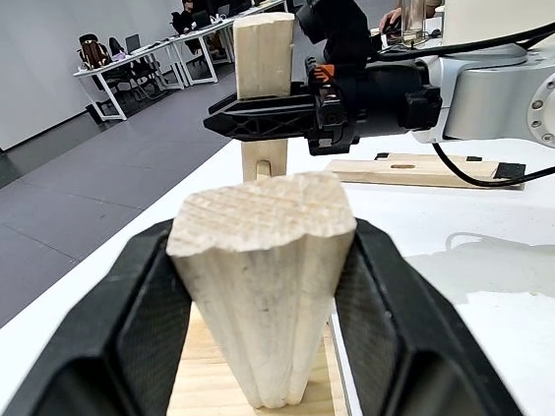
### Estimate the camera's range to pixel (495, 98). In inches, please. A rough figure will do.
8 inches

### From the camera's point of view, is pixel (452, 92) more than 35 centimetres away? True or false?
False

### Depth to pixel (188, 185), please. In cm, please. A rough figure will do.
59 centimetres

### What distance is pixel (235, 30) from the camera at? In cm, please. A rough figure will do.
17 centimetres

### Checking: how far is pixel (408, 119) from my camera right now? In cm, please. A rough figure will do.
19 centimetres

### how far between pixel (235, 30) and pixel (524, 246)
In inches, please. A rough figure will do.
13 inches

